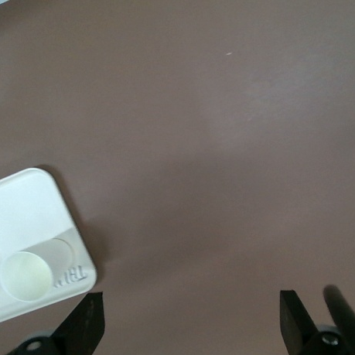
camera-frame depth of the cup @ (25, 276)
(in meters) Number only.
0.44
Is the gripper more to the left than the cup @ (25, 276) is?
no
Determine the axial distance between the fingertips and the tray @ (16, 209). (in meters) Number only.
0.32
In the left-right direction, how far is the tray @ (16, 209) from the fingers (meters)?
left 0.30
